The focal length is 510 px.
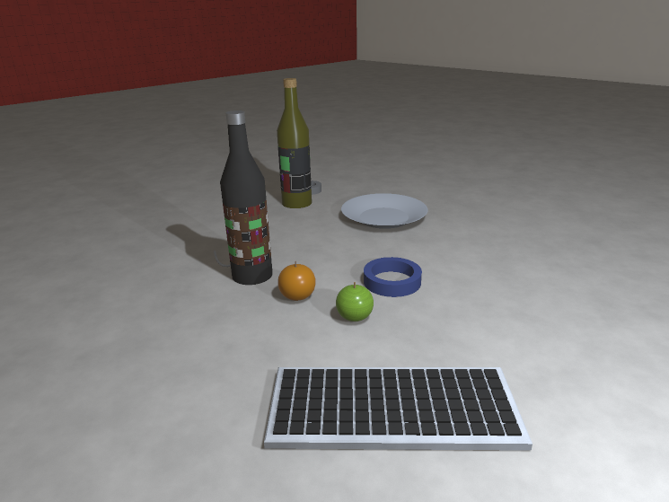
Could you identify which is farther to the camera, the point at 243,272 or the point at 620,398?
the point at 243,272

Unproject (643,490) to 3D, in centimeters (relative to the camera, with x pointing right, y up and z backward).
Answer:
(31.8, -24.7, -52.3)

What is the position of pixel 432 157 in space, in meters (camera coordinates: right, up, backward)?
(0.313, 0.299, -1.616)

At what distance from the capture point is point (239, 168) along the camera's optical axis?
832 mm

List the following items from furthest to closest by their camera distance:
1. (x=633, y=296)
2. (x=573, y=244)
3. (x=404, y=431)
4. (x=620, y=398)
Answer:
(x=573, y=244)
(x=633, y=296)
(x=620, y=398)
(x=404, y=431)

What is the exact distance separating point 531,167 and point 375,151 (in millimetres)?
494

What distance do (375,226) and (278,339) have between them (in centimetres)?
43.1

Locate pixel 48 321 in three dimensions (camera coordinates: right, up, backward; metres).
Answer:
(-0.468, -0.116, -0.823)

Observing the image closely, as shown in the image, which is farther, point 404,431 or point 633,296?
point 633,296

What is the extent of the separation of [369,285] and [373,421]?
323 millimetres

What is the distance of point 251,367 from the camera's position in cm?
71.0

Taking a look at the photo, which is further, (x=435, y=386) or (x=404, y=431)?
(x=435, y=386)

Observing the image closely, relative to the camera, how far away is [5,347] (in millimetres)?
762

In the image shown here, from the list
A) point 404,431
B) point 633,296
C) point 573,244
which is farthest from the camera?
point 573,244

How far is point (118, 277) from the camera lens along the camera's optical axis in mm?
950

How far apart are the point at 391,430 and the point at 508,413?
0.467 feet

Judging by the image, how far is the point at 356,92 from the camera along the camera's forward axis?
109.61 inches

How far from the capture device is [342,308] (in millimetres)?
782

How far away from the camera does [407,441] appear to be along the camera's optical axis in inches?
22.44

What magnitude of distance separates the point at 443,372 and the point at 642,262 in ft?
1.792

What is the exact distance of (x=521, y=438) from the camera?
0.570m

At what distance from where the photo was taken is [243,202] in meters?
0.845

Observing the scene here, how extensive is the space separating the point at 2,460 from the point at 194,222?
0.684 metres
